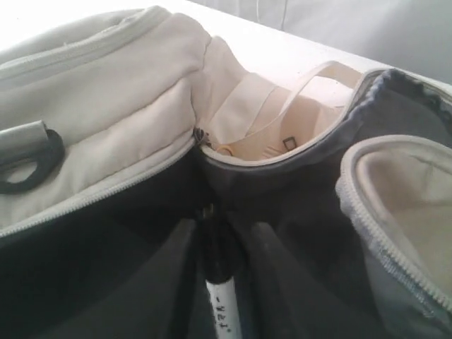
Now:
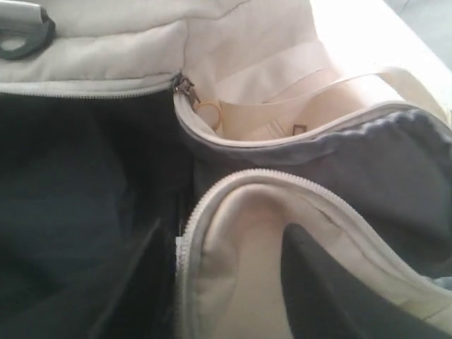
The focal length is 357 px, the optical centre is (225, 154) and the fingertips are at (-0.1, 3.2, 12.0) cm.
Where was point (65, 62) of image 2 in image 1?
[94, 162]
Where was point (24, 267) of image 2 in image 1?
out of view
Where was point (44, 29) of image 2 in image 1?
[54, 142]
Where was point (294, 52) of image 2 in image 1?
[242, 87]
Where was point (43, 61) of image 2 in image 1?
[69, 173]
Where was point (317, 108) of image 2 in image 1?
[291, 121]
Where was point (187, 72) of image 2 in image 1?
[198, 125]
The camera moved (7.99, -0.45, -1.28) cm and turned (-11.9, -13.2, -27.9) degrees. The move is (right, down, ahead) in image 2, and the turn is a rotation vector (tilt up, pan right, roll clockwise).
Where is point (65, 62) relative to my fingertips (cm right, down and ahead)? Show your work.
In image 1: (94, 162)
Lens distortion: small
Without the rotation = (94, 162) rotated by (11.9, 13.2, 27.9) degrees = (205, 49)
Parallax in x = 205 - 65 = 140 px
Pixels from centre = 205 - 225 = -20 px
Depth = (focal length · move right - pixels from centre · move ahead) / parallax = (357 · 7.99 - (-20) · (-1.28)) / 140 = (2852.43 - 25.6) / 140 = 2826.83 / 140 = 20.2 cm
Right of the camera = (x - centre x) · depth / focal length = (65 - 225) · 20.2 / 357 = -9.1 cm
Down from the camera = (y - centre y) · depth / focal length = (62 - 154) · 20.2 / 357 = -5.2 cm
From the fingertips = (right, down, depth) - fingertips = (-9.1, -5.2, 20.2) - (-0.1, 3.2, 12.0) = (-9.0, -8.4, 8.2) cm
Would closing now pinch that exact spot? no
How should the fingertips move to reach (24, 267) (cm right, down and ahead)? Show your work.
In image 1: out of view, so can't triangulate
Depth ≈ 24.7 cm
Right of the camera ≈ -13.7 cm
Down from the camera ≈ 7.7 cm
From the fingertips = (right, down, depth) - fingertips = (-13.7, 7.7, 24.7) - (-0.1, 3.2, 12.0) = (-13.6, 4.5, 12.7) cm
Would closing now pinch that exact spot? no
